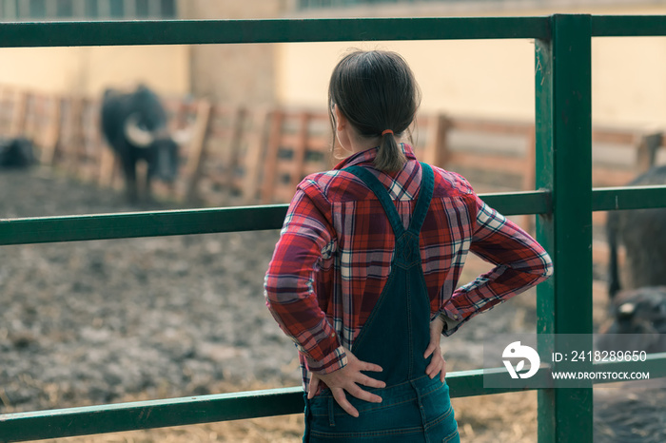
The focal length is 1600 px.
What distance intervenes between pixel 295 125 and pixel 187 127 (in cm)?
364

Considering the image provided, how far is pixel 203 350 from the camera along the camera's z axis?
952cm

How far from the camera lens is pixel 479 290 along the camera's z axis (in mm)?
3352

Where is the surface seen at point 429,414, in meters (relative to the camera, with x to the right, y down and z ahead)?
(0.18, 0.37, 3.06)

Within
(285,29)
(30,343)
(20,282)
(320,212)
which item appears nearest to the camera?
(320,212)

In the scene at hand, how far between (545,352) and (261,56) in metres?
38.3

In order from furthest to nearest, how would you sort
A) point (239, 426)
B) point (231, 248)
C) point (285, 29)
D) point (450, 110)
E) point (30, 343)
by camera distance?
1. point (450, 110)
2. point (231, 248)
3. point (30, 343)
4. point (239, 426)
5. point (285, 29)

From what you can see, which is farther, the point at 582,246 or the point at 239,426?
the point at 239,426

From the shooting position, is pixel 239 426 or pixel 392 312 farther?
pixel 239 426

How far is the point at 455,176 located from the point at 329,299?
14.6 inches

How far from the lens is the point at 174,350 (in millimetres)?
9484

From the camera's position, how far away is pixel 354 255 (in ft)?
9.59

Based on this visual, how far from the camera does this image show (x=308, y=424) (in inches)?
122

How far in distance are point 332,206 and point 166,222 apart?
0.61 meters

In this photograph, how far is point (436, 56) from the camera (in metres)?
29.7

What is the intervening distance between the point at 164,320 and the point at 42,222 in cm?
752

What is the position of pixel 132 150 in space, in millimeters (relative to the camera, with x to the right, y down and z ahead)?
(-3078, -1089, 24578)

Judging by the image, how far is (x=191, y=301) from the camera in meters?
11.8

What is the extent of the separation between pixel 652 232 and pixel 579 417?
6.43 m

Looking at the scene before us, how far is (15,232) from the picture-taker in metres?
3.25

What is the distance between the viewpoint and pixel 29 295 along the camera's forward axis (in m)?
12.0

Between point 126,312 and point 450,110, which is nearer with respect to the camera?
point 126,312

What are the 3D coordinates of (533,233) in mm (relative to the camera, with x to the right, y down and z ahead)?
(1835, 109, 14656)
